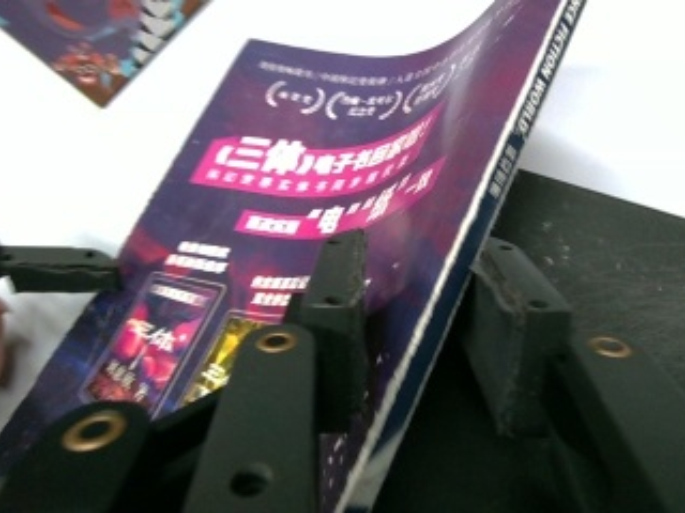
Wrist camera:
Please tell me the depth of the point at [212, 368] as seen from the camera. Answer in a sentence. The depth is 17.1 cm.
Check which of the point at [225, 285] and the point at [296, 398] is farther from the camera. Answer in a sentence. The point at [225, 285] sits farther back.
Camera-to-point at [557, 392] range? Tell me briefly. Somewhere near 6.8 cm.
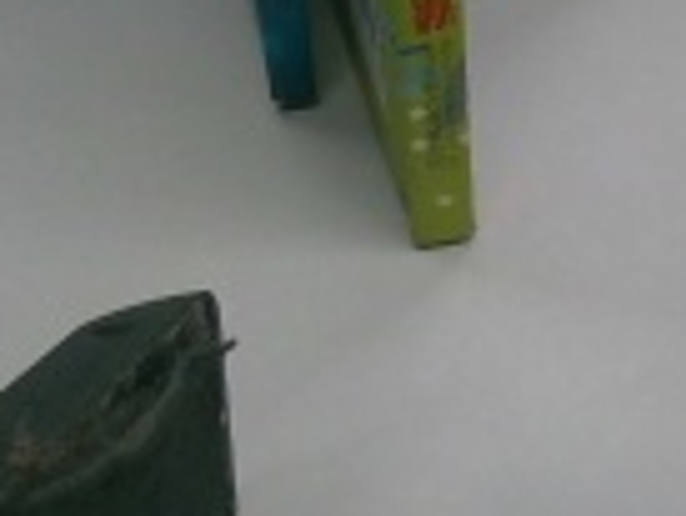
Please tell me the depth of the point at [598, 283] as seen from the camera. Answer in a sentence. The depth is 16.8 cm.
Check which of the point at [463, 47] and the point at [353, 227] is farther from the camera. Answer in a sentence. The point at [353, 227] sits farther back.
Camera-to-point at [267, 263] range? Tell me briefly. Somewhere near 17.6 cm.
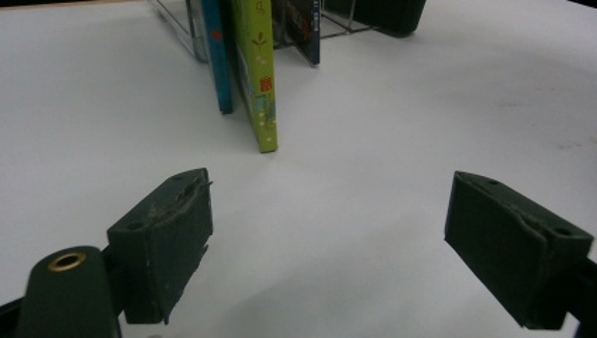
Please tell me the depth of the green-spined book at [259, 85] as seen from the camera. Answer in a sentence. The depth is 14.3 cm.
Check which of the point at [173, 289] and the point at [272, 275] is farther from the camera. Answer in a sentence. The point at [272, 275] sits farther back.
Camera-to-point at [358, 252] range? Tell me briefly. Somewhere near 13.4 cm.
